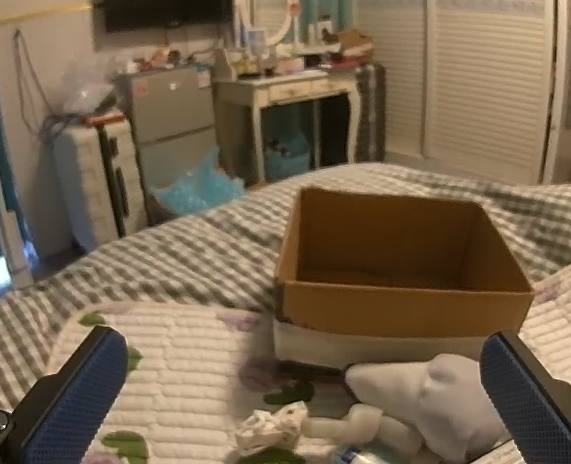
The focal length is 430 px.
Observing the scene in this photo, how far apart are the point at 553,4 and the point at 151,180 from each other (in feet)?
7.158

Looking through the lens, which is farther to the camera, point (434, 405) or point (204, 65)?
point (204, 65)

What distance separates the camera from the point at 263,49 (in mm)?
2223

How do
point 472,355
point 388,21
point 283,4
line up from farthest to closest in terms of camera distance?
point 388,21 > point 283,4 > point 472,355

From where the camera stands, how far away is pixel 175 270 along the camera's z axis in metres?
0.489

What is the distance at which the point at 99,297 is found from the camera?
0.435 m

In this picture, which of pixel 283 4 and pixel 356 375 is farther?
pixel 283 4

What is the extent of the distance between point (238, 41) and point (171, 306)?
209.1 cm

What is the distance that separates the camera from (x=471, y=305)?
1.032 ft

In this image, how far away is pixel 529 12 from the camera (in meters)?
1.769

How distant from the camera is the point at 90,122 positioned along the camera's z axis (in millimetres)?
1525

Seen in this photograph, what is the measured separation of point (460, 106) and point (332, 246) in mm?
2216

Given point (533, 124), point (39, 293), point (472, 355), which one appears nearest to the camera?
point (472, 355)

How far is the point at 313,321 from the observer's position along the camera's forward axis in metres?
0.330

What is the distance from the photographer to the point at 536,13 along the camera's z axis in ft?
5.716

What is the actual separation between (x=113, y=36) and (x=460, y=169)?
6.984 feet

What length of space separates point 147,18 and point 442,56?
5.552 ft

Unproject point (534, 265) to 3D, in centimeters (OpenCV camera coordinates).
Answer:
(33.8, 4.9, 51.0)

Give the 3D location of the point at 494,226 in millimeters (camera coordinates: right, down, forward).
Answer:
(224, -4, 420)

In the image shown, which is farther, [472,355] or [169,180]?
[169,180]

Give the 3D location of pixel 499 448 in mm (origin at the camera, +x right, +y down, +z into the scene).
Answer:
(146, 152, 241)

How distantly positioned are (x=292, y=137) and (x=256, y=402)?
232.3 centimetres

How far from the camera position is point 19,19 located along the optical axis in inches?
57.88
